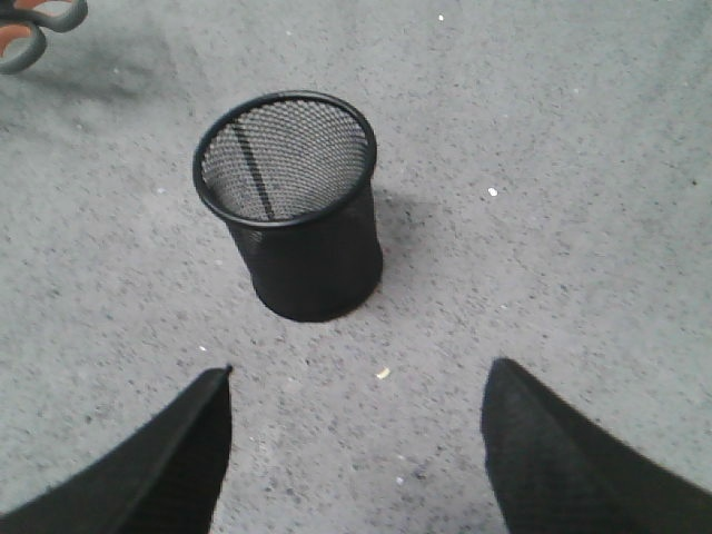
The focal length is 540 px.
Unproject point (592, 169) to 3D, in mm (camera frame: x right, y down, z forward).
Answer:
(153, -56, 362)

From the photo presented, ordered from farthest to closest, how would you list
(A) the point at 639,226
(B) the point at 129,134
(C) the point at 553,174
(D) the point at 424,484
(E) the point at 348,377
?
(B) the point at 129,134, (C) the point at 553,174, (A) the point at 639,226, (E) the point at 348,377, (D) the point at 424,484

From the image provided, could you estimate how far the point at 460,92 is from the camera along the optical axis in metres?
0.416

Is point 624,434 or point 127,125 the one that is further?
point 127,125

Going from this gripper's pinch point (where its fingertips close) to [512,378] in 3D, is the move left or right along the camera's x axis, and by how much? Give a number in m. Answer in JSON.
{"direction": "right", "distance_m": 0.028}

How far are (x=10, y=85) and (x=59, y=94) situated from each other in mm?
53

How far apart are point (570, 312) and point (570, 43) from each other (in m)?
0.243

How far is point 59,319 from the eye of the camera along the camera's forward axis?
33.4 cm

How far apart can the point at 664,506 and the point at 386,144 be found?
1.141 ft

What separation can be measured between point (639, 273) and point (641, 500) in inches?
11.08

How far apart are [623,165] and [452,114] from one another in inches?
4.81

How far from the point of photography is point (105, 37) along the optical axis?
50.0 centimetres

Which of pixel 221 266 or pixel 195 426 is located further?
pixel 221 266

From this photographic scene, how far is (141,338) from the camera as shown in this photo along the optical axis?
1.053 ft

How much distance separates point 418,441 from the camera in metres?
0.274

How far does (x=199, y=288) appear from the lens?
337 millimetres

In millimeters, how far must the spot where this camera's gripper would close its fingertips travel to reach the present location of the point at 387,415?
174

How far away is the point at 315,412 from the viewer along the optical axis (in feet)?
0.943

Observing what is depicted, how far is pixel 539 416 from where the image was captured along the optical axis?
0.088 meters

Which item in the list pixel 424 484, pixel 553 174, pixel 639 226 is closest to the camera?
pixel 424 484

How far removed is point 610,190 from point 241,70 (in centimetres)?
30.1

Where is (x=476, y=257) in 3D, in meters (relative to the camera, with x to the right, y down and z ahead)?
(0.071, 0.001, 0.332)

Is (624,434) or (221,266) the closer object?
(624,434)

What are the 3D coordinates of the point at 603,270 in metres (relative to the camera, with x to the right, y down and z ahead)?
(0.141, 0.009, 0.318)

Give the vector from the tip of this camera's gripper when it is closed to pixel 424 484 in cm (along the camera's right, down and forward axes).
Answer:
(3.0, 7.8, 14.6)

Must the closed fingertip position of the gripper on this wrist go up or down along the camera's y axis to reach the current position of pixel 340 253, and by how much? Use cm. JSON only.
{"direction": "up", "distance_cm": 3.3}

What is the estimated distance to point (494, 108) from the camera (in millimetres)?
403
